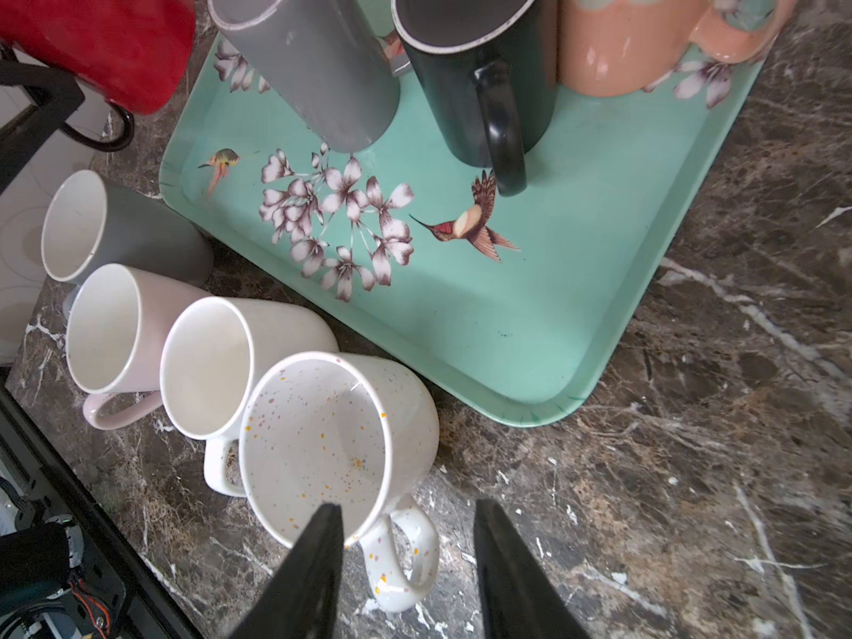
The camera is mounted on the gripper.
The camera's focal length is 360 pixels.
Operator: The tray @ (535,331) stays where it is. Does the speckled mug @ (325,443) need to be moved left or right to reach it?
Robot: Right
Operator: Toward the tray @ (535,331), does the speckled mug @ (325,443) need to move up or down in the image?
Robot: Up
